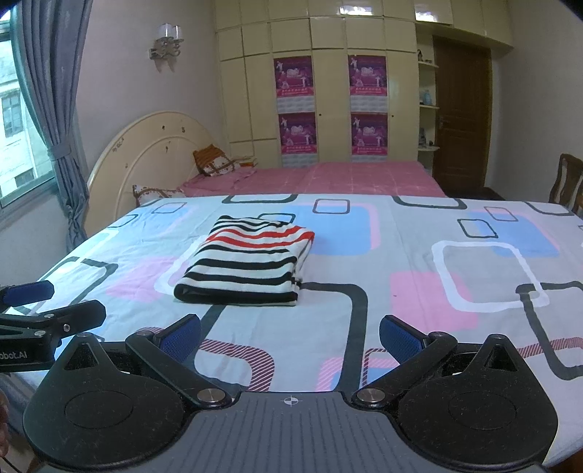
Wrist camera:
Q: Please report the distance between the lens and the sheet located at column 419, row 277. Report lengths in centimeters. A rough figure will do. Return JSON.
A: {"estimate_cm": 47}
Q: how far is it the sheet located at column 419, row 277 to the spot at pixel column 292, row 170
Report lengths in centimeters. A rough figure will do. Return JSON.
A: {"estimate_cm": 193}
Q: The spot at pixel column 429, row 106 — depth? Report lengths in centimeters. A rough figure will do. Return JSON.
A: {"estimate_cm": 242}
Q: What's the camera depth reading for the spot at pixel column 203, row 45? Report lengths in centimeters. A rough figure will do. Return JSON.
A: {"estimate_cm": 192}
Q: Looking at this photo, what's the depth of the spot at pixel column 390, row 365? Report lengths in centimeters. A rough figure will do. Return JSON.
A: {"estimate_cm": 31}
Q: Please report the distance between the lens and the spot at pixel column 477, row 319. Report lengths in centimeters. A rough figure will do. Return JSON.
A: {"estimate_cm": 36}
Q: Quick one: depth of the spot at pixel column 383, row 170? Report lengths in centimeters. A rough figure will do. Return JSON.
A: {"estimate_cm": 191}
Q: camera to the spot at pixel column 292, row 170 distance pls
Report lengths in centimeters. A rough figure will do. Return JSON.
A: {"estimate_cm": 223}
